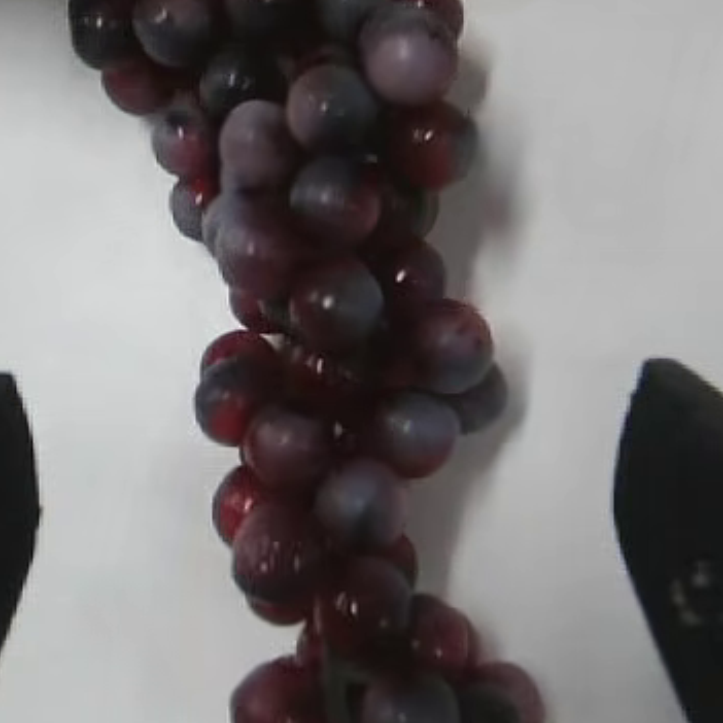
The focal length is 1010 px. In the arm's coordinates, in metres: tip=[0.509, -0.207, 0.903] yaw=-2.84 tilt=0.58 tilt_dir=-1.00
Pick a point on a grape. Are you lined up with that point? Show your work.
Grape: at (316, 301)
Spot straight below the gripper: (396, 418)
Error right in the picture ≈ -0.014 m
Error up in the picture ≈ 0.023 m
Picture right, in the arm's axes = (cos(yaw), sin(yaw)) = (cos(-2.84), sin(-2.84)) = (-0.955, -0.297)
Picture up, in the arm's axes = (-sin(yaw), cos(yaw)) = (0.297, -0.955)
Move = error right × picture right + error up × picture up = -0.014 × (-0.955, -0.297) + 0.023 × (0.297, -0.955) = (0.020, -0.018) m
Goal = tip + move = (0.509, -0.207) + (0.020, -0.018) = (0.529, -0.225) m
Length of the move = √(0.020² + (-0.018)²) = 0.027 m
Lined up (within 0.02 m)? 0.027 ≥ 0.02, so no
